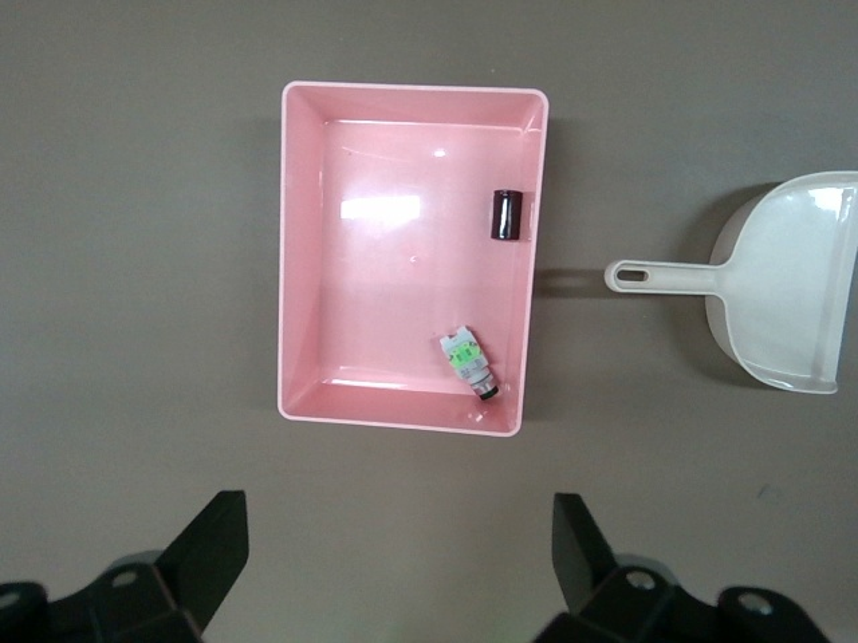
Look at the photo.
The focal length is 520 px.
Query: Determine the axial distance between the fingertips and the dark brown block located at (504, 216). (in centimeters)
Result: around 39.5 cm
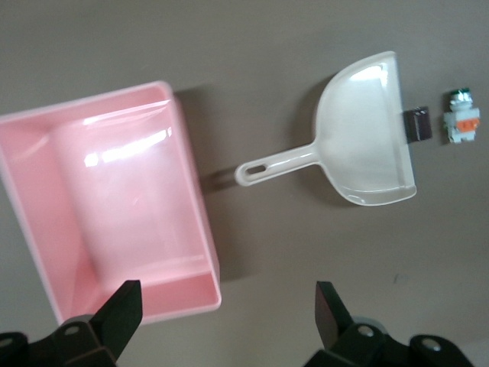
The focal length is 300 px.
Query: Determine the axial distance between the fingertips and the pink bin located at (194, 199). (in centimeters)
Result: around 24.2 cm
